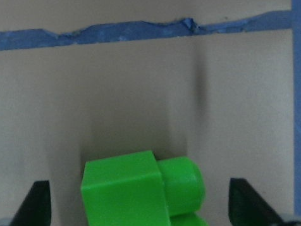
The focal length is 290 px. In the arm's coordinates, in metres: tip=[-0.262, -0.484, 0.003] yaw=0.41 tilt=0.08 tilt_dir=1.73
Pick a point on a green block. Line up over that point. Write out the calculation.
Green block: at (121, 194)
Where the gripper would land: (138, 186)
Gap right in the picture ~ -0.009 m
Gap up in the picture ~ 0.007 m (as if seen from straight overhead; perspective puts the point's pixel below the landing spot)
Picture right, in the arm's axes = (cos(yaw), sin(yaw)) = (cos(0.41), sin(0.41)) = (0.917, 0.399)
Picture up, in the arm's axes = (-sin(yaw), cos(yaw)) = (-0.399, 0.917)
Move = gap right * picture right + gap up * picture up = -0.009 * (0.917, 0.399) + 0.007 * (-0.399, 0.917) = (-0.011, 0.003) m
New position = tip + move = (-0.262, -0.484) + (-0.011, 0.003) = (-0.273, -0.481) m
Length of the move = sqrt((-0.011)**2 + 0.003**2) = 0.011 m
Lined up before the move (within 0.02 m)? 0.011 < 0.02, so yes
